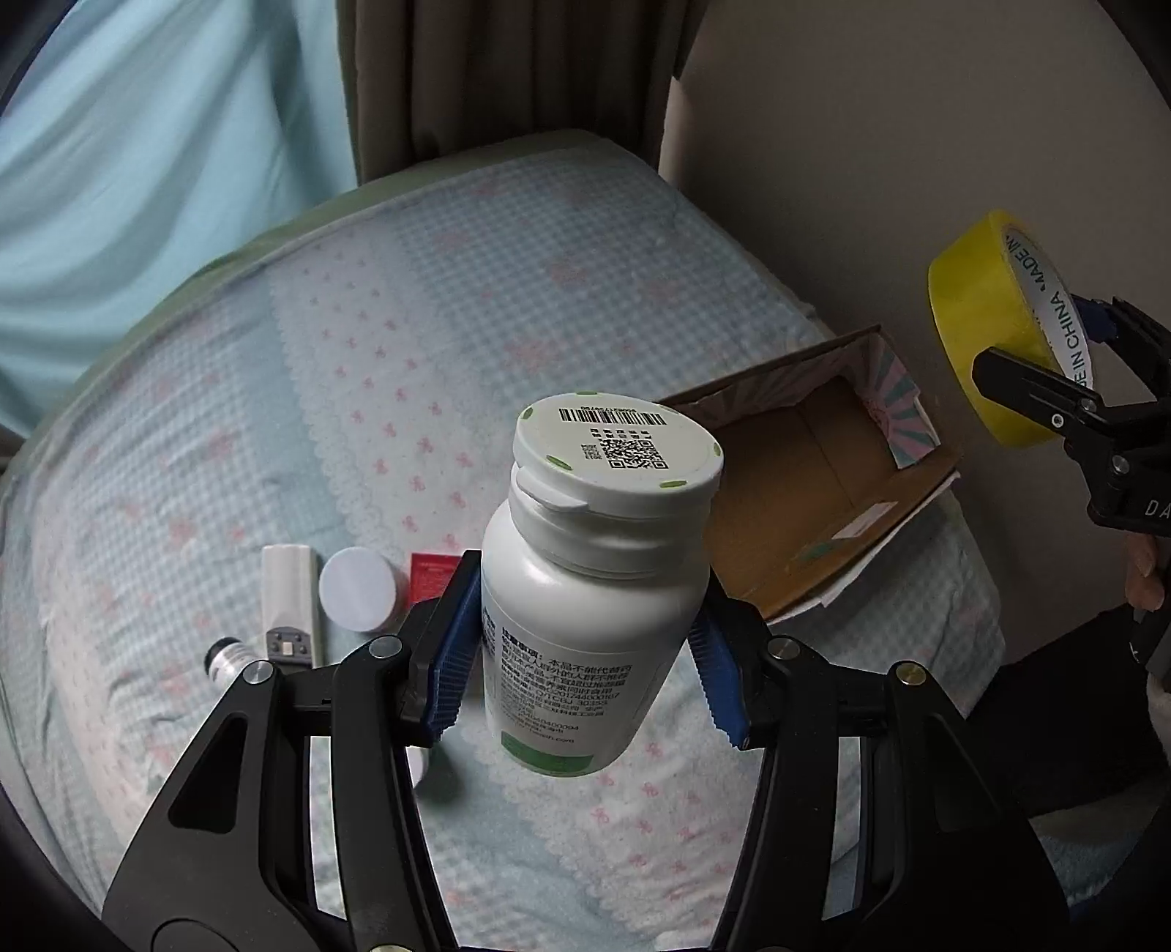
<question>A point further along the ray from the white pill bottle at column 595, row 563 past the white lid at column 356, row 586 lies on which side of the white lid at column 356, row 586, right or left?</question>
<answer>left</answer>
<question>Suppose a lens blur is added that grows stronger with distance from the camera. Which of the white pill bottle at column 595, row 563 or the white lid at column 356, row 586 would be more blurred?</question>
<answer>the white lid</answer>
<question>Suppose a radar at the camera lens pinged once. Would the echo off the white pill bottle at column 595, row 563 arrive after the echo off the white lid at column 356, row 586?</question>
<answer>no</answer>
